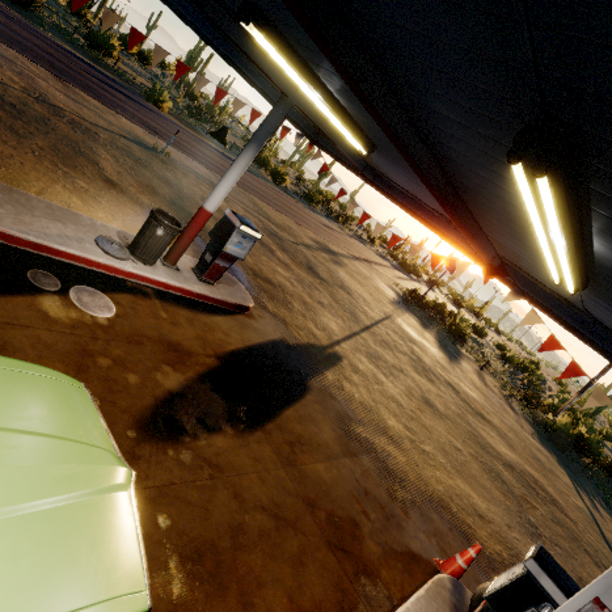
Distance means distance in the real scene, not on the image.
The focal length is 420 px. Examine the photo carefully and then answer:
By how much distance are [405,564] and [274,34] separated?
711 centimetres

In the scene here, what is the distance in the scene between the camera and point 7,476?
2309 mm

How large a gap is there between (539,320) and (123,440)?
6.63 metres

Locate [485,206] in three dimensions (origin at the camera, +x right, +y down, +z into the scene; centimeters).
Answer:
(212, -120, 501)

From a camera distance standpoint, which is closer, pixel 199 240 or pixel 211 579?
pixel 211 579

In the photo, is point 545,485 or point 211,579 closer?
point 211,579

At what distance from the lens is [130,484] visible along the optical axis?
305cm

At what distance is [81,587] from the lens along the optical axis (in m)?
2.23

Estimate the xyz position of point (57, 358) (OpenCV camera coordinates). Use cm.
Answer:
(-278, 57, 460)

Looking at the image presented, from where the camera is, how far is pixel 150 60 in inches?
1631

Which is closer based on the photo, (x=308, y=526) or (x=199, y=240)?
(x=308, y=526)

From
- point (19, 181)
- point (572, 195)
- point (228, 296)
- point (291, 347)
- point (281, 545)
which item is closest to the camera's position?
point (572, 195)

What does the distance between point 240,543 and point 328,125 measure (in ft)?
23.1

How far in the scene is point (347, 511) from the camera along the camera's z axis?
6.27 metres

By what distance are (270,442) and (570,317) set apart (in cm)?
527

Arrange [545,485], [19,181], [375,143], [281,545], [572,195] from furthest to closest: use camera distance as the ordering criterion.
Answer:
1. [545,485]
2. [19,181]
3. [375,143]
4. [281,545]
5. [572,195]

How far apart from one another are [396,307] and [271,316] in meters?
16.2

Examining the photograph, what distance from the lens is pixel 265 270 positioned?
43.5ft

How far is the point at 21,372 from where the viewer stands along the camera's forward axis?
2.94 meters

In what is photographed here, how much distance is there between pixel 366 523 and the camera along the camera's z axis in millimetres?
6350

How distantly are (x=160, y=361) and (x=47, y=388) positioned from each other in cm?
290

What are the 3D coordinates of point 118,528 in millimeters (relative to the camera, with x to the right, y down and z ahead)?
(-1175, 1376, 2673)

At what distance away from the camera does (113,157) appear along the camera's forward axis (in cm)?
1124
